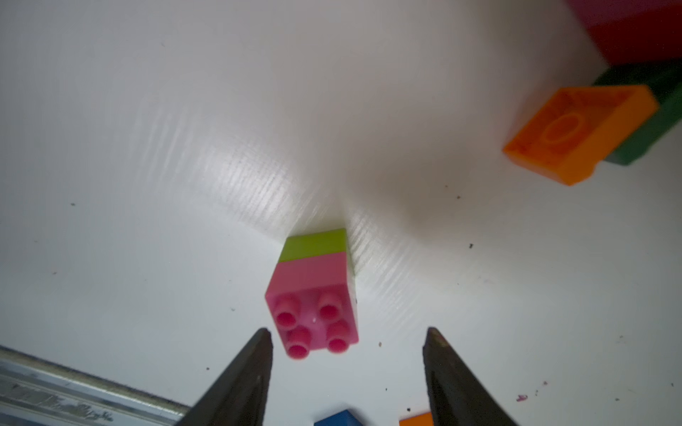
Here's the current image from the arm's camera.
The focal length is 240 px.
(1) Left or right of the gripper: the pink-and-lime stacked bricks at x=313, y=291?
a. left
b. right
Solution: a
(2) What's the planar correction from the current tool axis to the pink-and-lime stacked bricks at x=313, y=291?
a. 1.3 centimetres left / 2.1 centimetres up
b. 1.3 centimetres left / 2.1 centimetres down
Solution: a
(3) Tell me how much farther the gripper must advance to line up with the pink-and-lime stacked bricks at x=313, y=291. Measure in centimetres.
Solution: 0.6 centimetres.
